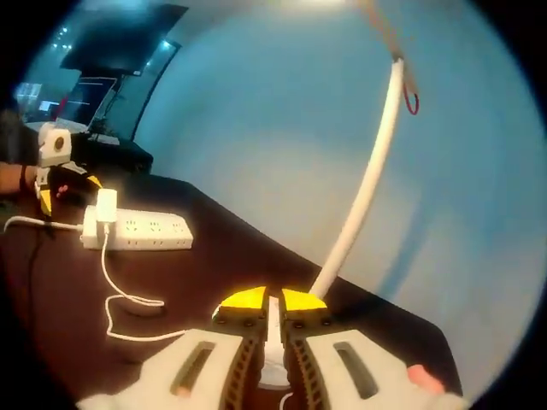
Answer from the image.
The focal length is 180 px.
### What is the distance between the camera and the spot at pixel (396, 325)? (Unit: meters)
0.259 m.

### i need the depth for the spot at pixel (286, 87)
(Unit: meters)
0.575 m.

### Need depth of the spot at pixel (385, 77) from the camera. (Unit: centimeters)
37.3 cm.

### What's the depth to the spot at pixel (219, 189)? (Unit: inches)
28.1 in.

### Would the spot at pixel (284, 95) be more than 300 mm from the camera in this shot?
Yep.

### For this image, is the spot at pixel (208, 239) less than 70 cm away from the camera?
Yep.

